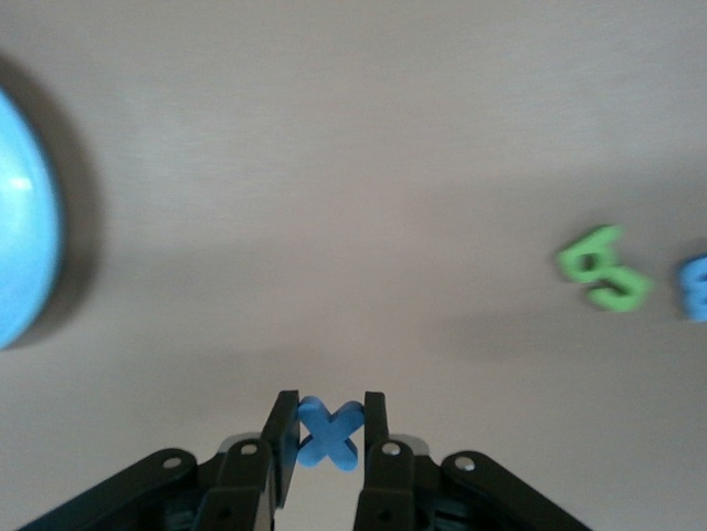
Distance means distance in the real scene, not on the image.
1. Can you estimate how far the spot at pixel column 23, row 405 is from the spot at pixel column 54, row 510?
About 27.0 cm
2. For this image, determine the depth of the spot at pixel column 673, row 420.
About 26.2 cm
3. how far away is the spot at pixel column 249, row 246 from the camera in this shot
About 25.9 cm
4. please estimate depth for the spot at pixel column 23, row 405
About 29.9 cm
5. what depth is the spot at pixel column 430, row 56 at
About 22.9 cm
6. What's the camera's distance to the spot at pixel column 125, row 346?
About 28.1 cm
